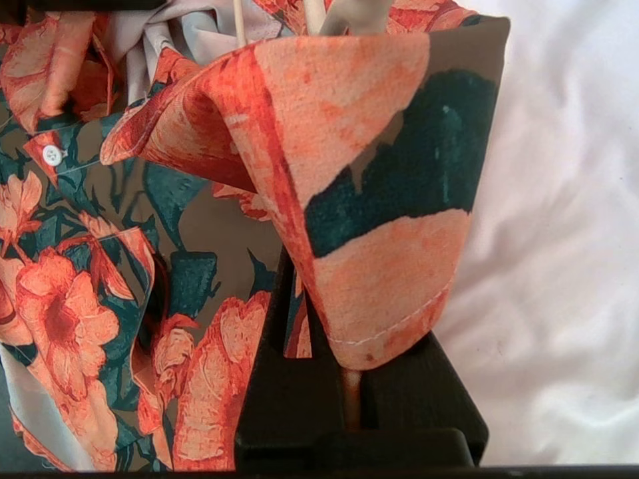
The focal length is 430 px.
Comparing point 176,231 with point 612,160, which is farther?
point 176,231

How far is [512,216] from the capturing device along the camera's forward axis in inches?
8.26

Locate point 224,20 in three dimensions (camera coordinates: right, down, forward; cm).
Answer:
(-5.5, -12.7, 24.5)

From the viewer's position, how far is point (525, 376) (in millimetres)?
198

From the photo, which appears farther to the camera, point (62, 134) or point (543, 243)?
point (62, 134)

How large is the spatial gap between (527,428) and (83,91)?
0.32m

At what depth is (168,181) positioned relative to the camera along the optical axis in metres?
0.25

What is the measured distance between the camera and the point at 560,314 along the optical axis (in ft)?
0.63

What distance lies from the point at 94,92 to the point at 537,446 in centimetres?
31.9

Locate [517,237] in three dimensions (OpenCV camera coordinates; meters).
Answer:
(0.093, -0.001, 0.207)

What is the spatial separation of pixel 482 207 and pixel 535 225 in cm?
2.5

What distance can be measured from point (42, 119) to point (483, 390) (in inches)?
12.17

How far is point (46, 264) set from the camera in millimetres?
305

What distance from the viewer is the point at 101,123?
0.27 metres

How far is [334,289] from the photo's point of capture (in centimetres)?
7.3

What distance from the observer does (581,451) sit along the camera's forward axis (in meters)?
0.19

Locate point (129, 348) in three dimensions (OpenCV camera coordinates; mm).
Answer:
(-129, 74, 284)

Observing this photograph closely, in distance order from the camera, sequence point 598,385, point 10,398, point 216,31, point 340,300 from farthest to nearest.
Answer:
point 10,398 > point 216,31 > point 598,385 > point 340,300

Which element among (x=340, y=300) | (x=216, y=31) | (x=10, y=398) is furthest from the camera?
(x=10, y=398)

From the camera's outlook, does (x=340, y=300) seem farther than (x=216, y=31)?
No

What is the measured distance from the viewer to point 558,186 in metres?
0.21

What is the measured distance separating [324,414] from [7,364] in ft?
1.21
